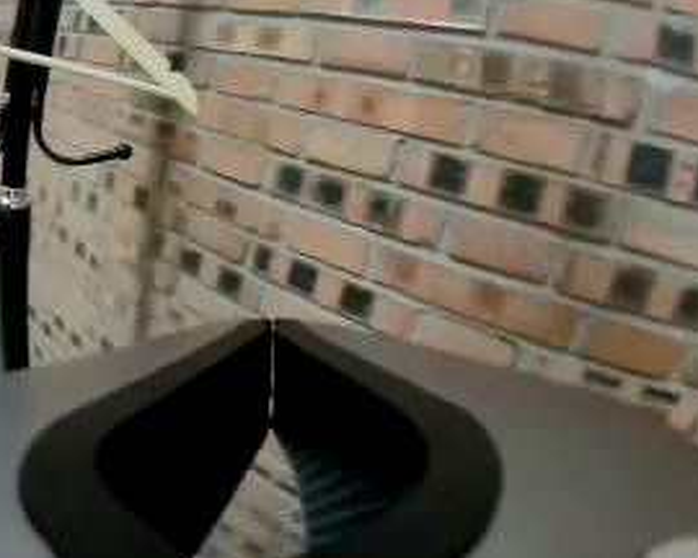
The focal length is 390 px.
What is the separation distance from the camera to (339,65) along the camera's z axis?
0.459m

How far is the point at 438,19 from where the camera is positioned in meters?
0.389

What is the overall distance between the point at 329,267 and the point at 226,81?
33.5 centimetres

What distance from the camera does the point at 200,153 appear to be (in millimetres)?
610

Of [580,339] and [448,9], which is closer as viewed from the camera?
[448,9]

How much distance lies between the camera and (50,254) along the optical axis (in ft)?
3.325

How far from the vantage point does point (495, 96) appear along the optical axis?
39.7 cm

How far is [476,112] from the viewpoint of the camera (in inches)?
16.18

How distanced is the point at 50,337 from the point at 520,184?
140.4cm

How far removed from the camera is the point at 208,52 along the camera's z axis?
1.782ft

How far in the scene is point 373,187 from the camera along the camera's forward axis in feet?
1.620

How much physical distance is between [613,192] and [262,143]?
0.453m

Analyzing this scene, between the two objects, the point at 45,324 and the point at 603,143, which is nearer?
the point at 603,143

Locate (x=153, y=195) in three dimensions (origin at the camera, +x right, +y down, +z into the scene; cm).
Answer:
(-38.0, -14.8, 69.9)

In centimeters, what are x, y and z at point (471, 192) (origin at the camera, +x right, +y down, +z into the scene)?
(14.1, -9.2, 44.4)

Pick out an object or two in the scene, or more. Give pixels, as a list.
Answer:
- rack (29, 130)

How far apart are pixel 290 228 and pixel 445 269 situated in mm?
224

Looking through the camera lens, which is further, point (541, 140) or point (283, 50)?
point (283, 50)
